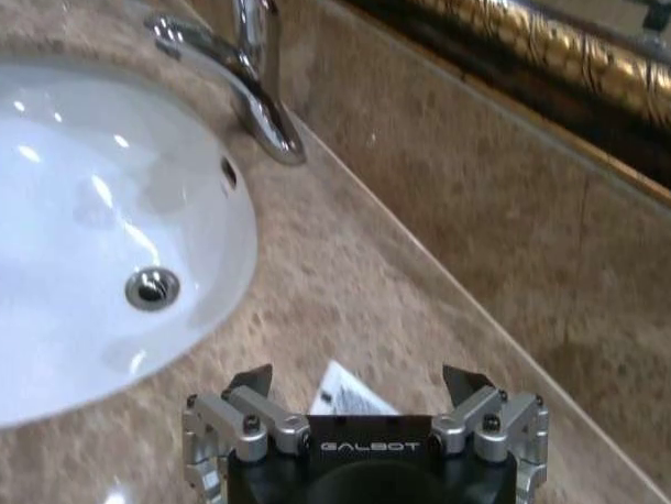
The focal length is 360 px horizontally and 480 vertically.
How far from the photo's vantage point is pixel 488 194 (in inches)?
12.17

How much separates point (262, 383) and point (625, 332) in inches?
9.79

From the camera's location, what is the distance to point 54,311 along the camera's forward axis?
0.405 m

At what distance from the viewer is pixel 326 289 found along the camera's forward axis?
0.293m

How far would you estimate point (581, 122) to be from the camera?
0.816 ft

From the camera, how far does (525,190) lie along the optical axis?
11.24 inches

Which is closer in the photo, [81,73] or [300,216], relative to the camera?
[300,216]

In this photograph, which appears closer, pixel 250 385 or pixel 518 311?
pixel 250 385

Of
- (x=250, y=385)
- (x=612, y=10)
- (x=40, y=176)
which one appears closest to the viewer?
(x=250, y=385)

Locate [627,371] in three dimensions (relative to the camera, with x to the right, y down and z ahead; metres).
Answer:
(0.205, 0.063, 0.246)

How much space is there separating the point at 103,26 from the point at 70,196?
206 millimetres

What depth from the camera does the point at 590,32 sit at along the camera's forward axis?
235 mm

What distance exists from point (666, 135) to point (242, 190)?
36.9 cm

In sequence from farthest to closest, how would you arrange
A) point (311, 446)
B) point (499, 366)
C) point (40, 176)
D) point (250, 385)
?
point (40, 176), point (499, 366), point (250, 385), point (311, 446)

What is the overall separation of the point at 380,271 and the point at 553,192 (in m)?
0.147

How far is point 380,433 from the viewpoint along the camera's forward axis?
0.129 m

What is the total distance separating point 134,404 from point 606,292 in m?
0.310

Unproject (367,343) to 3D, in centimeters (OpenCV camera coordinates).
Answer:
(2.4, 5.1, 26.5)

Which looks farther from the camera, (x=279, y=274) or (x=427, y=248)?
(x=427, y=248)

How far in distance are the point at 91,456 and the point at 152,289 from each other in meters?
0.317

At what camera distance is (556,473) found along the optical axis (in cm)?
23.0

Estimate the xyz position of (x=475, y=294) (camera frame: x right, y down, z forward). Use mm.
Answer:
(130, 30, 330)

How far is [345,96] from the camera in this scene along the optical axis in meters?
0.430
